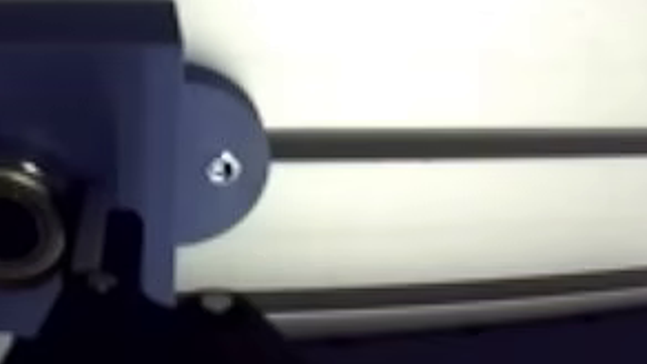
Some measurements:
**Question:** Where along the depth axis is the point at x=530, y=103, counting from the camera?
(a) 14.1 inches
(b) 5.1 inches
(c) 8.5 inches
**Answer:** (c)

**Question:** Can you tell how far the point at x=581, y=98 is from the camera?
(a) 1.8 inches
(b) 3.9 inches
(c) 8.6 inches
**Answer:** (c)

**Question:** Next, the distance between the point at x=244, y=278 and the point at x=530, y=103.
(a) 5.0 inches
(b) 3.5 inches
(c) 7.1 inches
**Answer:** (b)

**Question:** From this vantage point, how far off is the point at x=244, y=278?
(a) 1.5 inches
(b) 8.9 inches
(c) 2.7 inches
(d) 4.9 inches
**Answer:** (b)

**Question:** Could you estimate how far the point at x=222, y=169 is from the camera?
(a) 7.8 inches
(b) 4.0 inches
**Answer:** (a)

